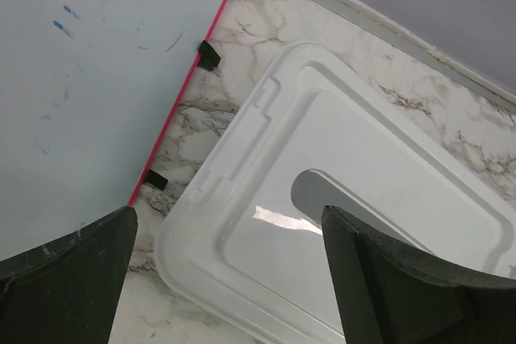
Operator: Are my finger tips less than 4 in off from the blue scribble located at 60,26? Write 1 for yes and 0 for no.
Robot: 0
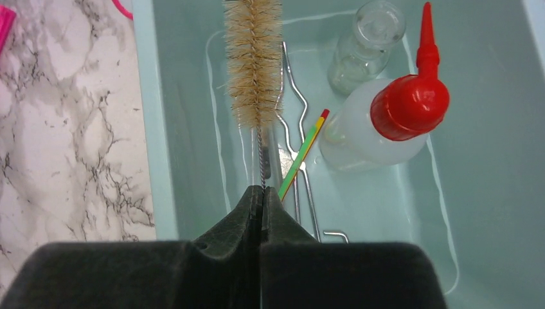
Operator: Are my finger tips less than 1.7 in off from the bristle brush? Write 1 for yes and 0 for no.
Robot: 0
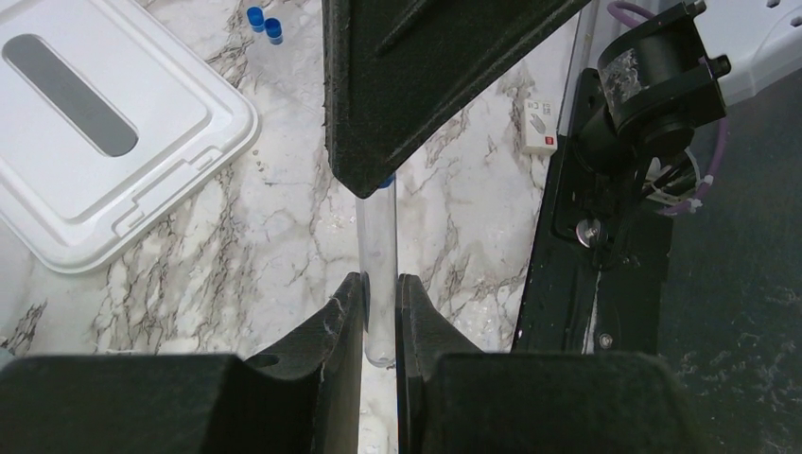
Operator: Are my finger tips less than 20 in off from the blue cap located at 271,24? Write 1 for yes and 0 for no.
Robot: 1
